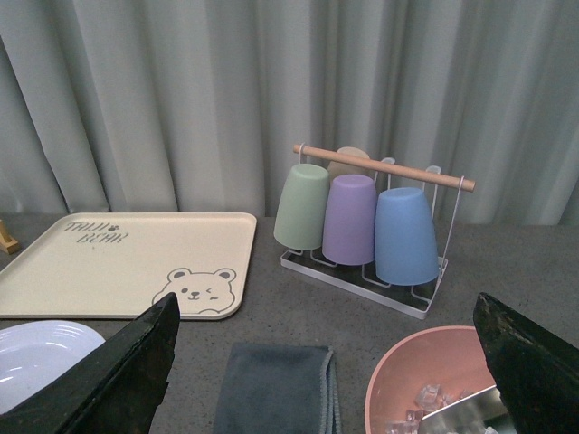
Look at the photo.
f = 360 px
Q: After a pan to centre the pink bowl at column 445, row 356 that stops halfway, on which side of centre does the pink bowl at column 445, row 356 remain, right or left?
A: Right
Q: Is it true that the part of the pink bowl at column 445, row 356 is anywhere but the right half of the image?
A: No
